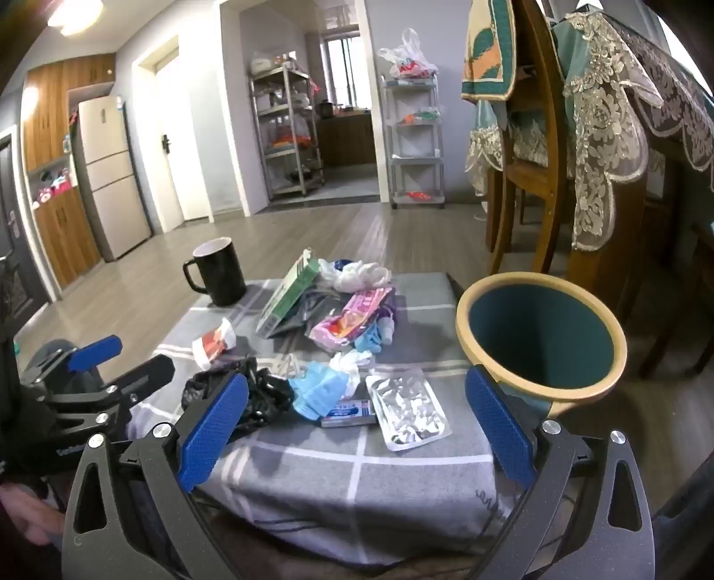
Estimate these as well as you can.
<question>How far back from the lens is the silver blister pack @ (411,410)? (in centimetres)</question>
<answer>25.9 cm.</answer>
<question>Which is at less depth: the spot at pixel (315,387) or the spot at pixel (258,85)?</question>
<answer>The spot at pixel (315,387).</answer>
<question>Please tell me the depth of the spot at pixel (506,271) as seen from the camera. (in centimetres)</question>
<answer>92.1 cm.</answer>
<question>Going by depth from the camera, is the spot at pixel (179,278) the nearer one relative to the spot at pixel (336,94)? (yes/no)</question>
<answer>Yes.</answer>
